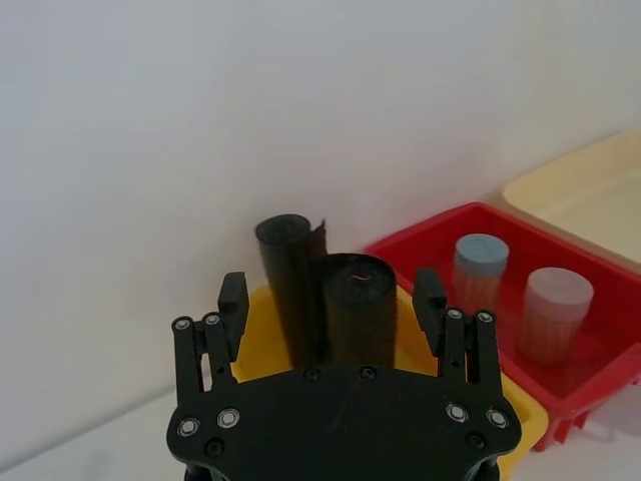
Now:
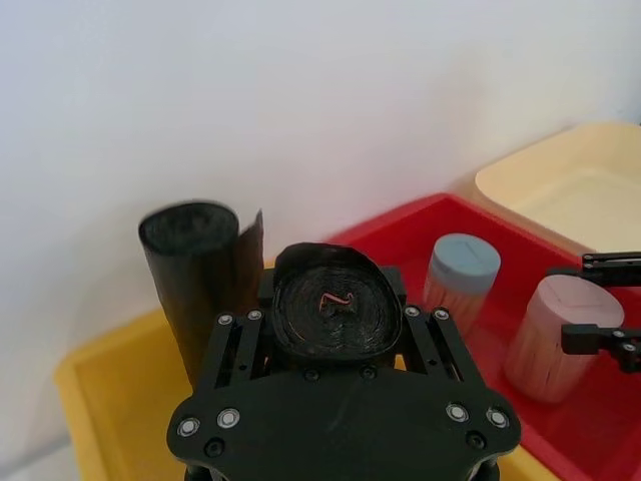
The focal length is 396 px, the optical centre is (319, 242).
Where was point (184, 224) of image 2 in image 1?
[280, 228]
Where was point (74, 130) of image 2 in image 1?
[219, 176]
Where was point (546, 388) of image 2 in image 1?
[542, 348]
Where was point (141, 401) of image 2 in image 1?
[250, 348]
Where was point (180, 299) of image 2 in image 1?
[278, 270]
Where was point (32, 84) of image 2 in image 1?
[202, 154]
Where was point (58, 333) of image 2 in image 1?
[203, 297]
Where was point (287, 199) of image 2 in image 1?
[346, 211]
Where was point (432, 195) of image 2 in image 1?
[466, 204]
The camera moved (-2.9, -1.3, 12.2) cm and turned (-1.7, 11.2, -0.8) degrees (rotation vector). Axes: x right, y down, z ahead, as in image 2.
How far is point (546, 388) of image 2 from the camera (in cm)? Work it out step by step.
Match in image 1: (542, 348)
Lens distortion: small
Corrected for the turn = (542, 348) rotated by (1.7, -11.2, 0.8) degrees = (447, 330)
Shift in x = 447 − 546 = -99 px
Pixels from centre = 447 − 319 = 128 px
Depth = (focal length × move right − pixels from centre × move ahead) / shift = (396 × (-2.9) − 128 × 12.2) / (-99) = (-1148.4 − 1561.6) / (-99) = -2710 / (-99) = 27.4 cm
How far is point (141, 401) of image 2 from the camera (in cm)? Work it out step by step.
Match in image 1: (250, 348)
Lens distortion: small
Corrected for the turn = (250, 348) rotated by (1.7, -11.2, 0.8) degrees = (166, 339)
Shift in y = 339 − 401 = -62 px
Pixels from centre = 339 − 242 = 97 px
Depth = (focal length × move down − pixels from centre × move ahead) / shift = (396 × (-1.3) − 97 × 12.2) / (-62) = (-514.8 − 1183.4) / (-62) = -1698.2 / (-62) = 27.4 cm
